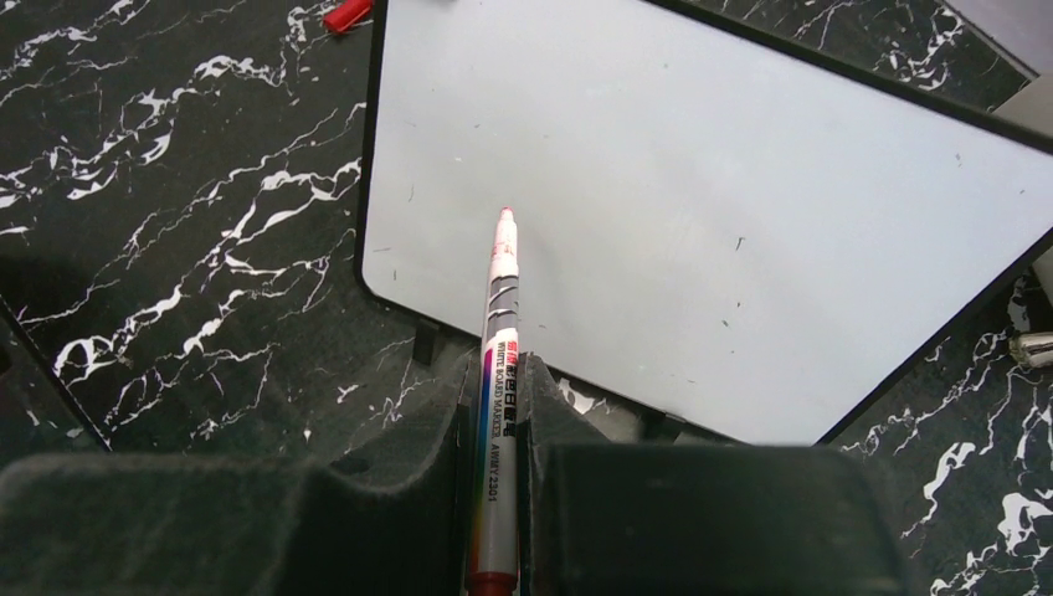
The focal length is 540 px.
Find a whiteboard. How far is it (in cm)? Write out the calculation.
Position in the image: (769, 217)
Edge pixels: (373, 100), (951, 317)
Size in the image = √((951 - 373)² + (317 - 100)²) = 617 px
Physical size ≈ 28.6 cm
Depth = focal length · physical size / size in the image = 540 · 28.6 / 617 = 25.0 cm
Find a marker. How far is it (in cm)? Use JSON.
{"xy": [494, 533], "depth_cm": 10.6}
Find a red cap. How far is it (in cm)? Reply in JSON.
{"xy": [338, 24], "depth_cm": 40.2}
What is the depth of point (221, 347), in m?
0.351
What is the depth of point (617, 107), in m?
0.228
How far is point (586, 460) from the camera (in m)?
0.036
